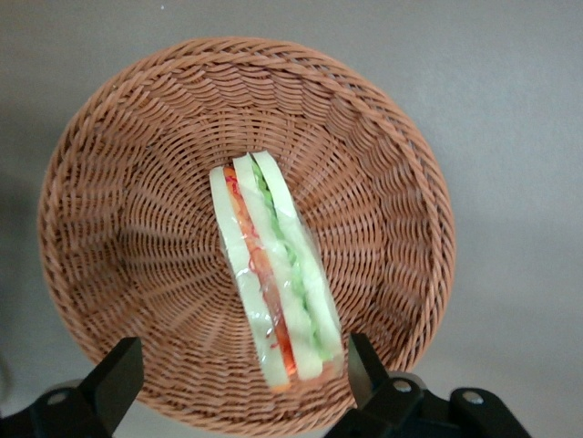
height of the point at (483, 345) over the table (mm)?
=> Its height is 0 millimeters.
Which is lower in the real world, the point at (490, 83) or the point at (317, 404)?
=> The point at (490, 83) is lower.
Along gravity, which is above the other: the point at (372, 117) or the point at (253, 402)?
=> The point at (372, 117) is higher.
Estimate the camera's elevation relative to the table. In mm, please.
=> It's 284 millimeters up.
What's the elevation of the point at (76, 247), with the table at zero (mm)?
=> Its height is 40 millimeters.
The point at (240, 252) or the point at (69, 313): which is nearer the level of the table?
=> It's the point at (69, 313).
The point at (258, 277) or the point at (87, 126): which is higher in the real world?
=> It's the point at (258, 277).
